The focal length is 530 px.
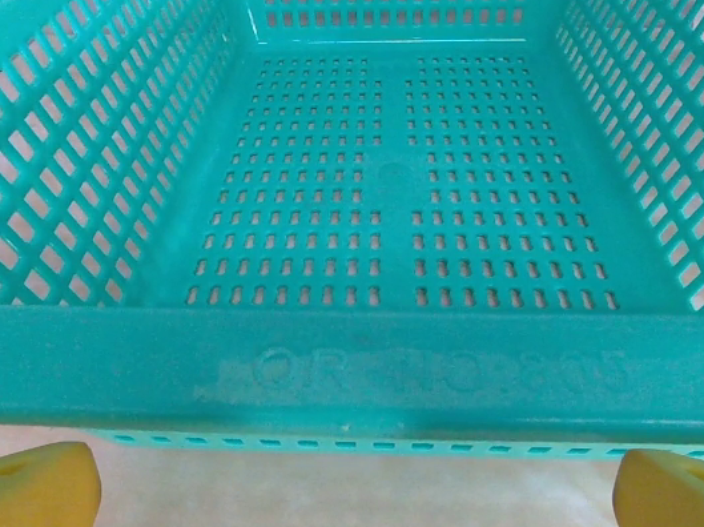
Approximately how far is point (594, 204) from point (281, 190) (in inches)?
5.57

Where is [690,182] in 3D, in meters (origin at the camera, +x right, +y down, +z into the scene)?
(0.126, -0.030, 0.194)

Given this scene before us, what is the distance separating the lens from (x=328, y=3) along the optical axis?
0.34m

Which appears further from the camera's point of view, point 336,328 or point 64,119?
point 64,119

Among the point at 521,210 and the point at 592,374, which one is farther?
the point at 521,210

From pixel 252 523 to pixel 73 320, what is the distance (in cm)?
8.9

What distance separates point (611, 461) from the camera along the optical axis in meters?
0.16

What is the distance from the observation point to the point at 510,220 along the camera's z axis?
0.23m

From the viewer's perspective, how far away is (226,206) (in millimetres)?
239

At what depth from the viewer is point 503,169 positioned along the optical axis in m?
0.25

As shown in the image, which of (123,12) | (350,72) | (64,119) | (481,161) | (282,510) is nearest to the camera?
(282,510)

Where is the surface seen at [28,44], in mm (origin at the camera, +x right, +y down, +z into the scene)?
(-101, -68, 164)

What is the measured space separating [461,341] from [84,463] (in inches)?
2.71

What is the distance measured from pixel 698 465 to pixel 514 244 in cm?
14.1

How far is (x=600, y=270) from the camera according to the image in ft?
0.68

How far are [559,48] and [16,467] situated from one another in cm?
34.1

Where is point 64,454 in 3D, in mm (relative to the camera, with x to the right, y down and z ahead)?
(-47, 32, 84)

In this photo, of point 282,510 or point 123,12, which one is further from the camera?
point 123,12

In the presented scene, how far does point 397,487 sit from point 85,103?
0.546ft

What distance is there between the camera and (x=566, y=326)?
0.287 ft

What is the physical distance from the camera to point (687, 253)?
0.19m

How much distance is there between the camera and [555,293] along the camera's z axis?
0.655ft

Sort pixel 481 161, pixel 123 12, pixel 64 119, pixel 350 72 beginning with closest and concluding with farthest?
pixel 64 119 < pixel 123 12 < pixel 481 161 < pixel 350 72
